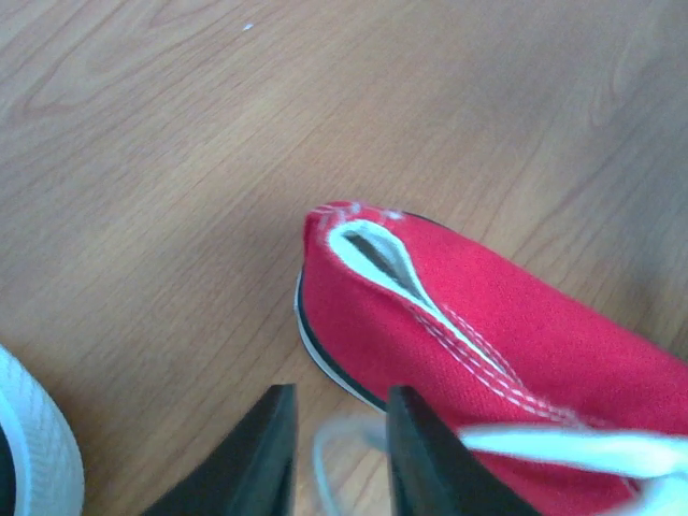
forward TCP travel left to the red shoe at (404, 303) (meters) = 0.010
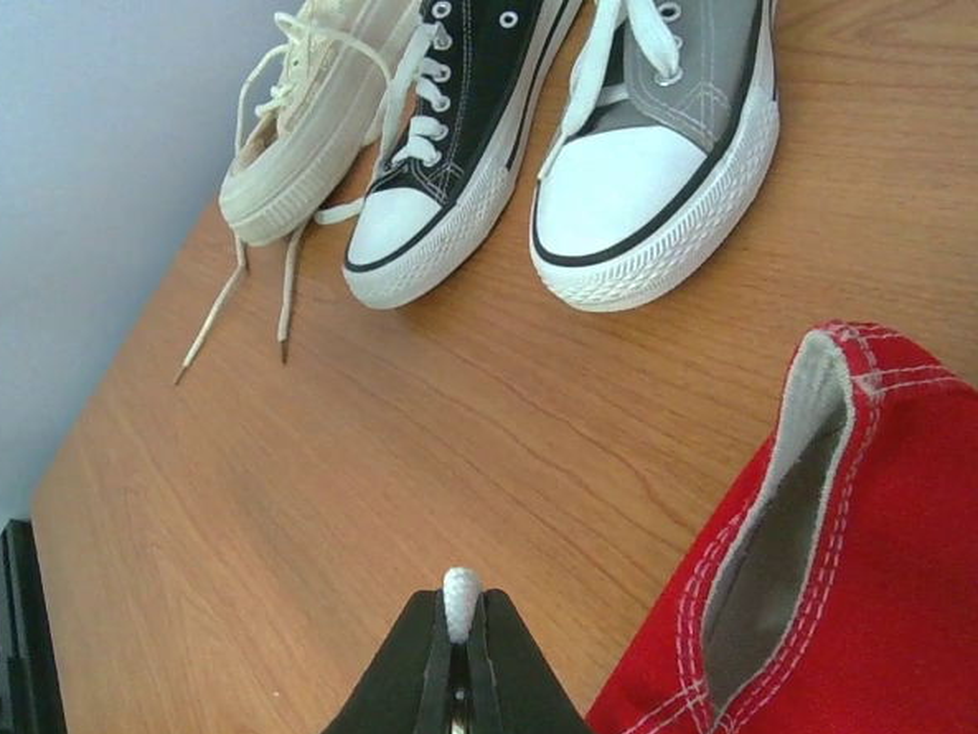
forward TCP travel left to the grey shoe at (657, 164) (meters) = 0.155
